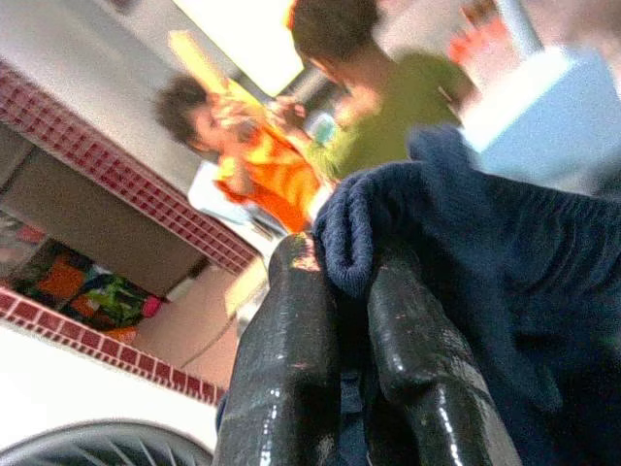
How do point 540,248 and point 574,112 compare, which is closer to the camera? point 540,248
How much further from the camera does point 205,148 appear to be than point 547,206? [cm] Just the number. 97.4
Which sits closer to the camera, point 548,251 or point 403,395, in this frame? point 403,395
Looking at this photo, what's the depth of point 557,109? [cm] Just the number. 36.2
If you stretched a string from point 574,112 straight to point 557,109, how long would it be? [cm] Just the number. 2.0
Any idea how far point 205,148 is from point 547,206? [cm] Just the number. 106.8
